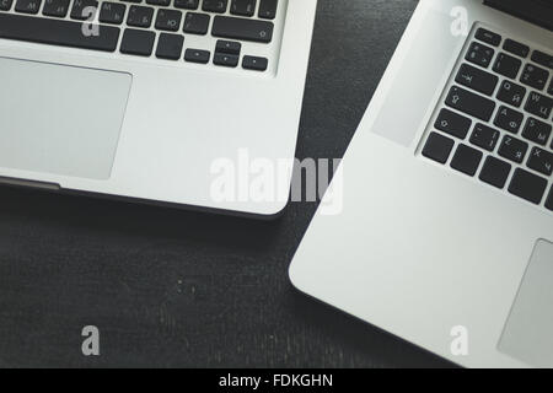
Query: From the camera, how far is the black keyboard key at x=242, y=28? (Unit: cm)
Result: 59.9
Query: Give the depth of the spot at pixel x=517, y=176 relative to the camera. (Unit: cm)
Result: 58.0
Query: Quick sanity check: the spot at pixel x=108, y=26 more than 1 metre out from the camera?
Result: no
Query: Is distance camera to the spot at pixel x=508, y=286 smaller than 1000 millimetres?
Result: yes
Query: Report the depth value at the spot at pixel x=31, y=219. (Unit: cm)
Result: 60.7
